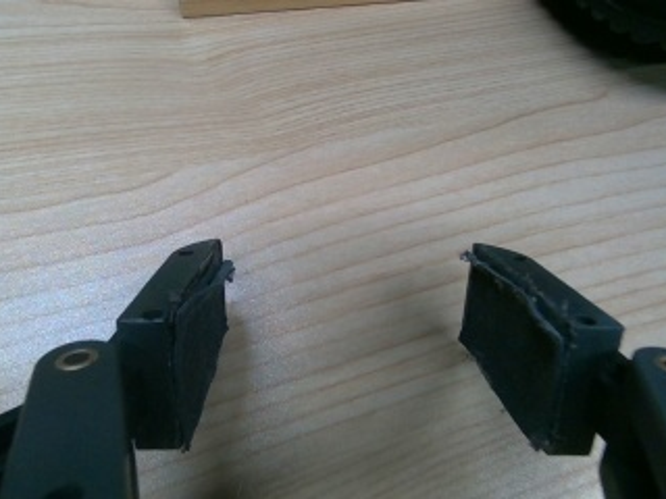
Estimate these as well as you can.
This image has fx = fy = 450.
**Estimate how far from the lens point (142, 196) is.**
12.2 centimeters

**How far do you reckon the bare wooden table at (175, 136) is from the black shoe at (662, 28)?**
16.5 centimeters

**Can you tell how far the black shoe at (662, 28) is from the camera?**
15.8 centimeters

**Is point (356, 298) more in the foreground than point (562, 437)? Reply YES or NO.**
NO

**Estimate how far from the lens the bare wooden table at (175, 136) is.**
13.5 centimeters

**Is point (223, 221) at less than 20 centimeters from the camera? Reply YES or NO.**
YES

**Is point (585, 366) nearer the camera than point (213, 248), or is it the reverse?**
point (585, 366)

